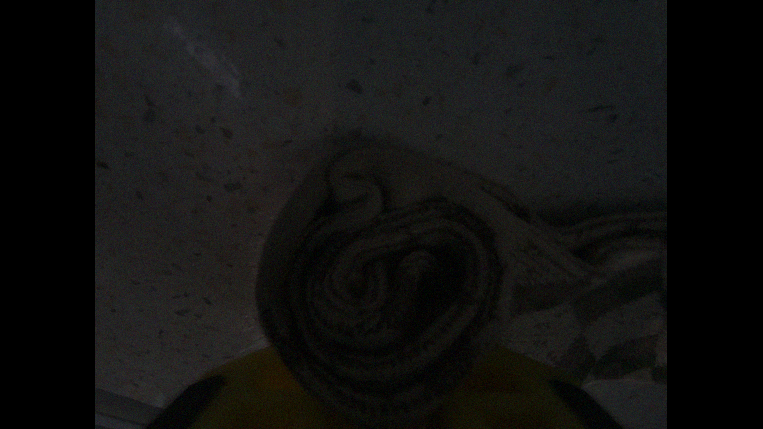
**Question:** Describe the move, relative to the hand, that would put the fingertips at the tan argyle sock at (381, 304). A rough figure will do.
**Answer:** Left 0 centimeters / up 2 centimeters / back 1 centimeter

